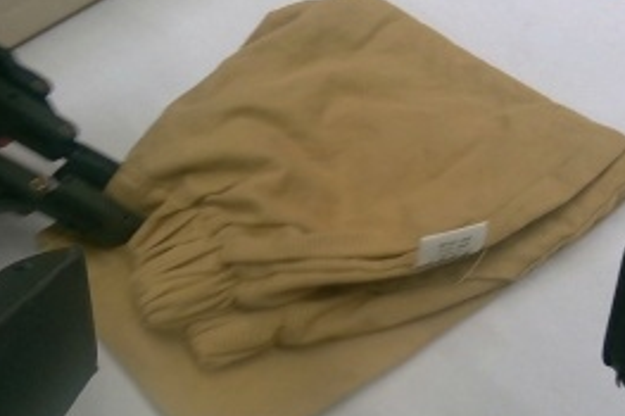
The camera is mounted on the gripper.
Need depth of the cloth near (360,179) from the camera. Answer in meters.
0.229m.
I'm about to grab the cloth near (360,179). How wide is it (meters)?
0.158m.
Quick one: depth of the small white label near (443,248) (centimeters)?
18.0cm.
